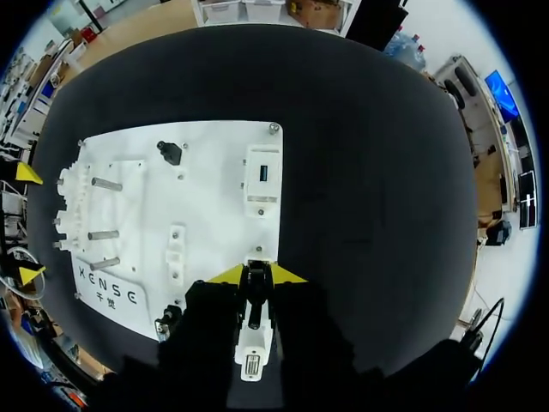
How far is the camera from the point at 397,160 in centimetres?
17.4

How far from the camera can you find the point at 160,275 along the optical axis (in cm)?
14.9

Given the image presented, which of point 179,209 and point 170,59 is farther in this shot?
point 170,59

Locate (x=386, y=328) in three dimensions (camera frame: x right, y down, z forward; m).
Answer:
(0.160, 0.167, 0.153)

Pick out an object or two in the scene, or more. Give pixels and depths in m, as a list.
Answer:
- Ethernet plug (256,296): 0.088 m

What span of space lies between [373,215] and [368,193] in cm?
2.4

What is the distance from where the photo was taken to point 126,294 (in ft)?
0.468

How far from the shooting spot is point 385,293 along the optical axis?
0.521 ft

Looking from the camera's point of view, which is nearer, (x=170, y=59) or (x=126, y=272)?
(x=126, y=272)

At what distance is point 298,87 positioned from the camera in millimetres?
180

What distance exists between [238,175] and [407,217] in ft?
0.648

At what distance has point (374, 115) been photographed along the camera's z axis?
17.9cm

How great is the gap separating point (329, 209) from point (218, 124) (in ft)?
0.451

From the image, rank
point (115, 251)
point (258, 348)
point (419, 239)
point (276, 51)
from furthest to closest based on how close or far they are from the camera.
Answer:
1. point (276, 51)
2. point (419, 239)
3. point (115, 251)
4. point (258, 348)

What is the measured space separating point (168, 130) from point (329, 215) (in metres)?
0.187

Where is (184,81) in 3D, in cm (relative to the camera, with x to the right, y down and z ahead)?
(-10.3, -15.3, 17.7)

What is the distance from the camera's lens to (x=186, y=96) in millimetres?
175

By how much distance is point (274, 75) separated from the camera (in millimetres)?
181
